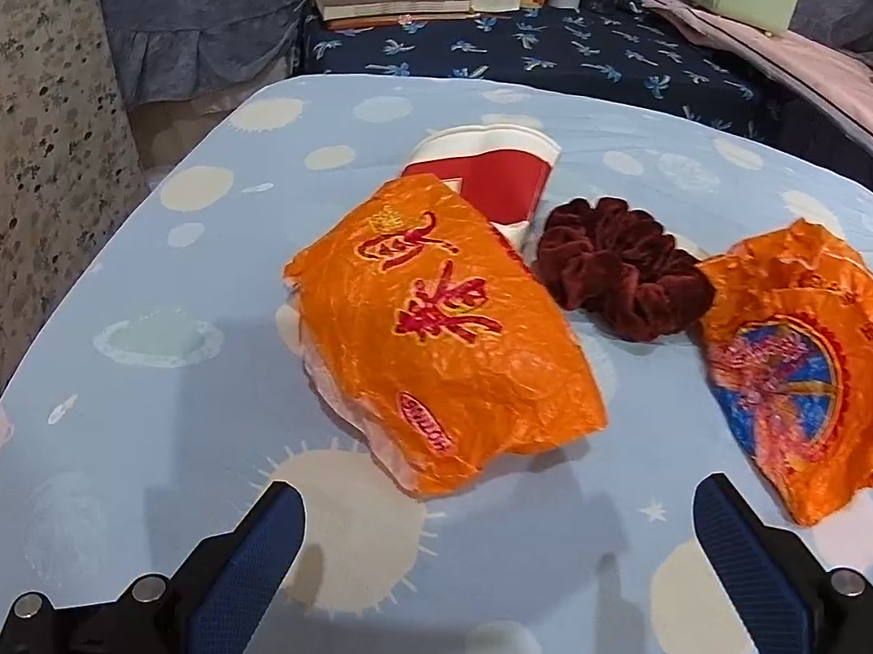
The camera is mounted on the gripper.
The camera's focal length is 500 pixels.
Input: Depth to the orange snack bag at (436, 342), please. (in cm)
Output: roughly 16.7 cm
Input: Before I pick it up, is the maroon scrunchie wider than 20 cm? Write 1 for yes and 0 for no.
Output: 0
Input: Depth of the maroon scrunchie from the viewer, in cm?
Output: roughly 21.3 cm
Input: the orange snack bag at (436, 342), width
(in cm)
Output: roughly 8.5 cm
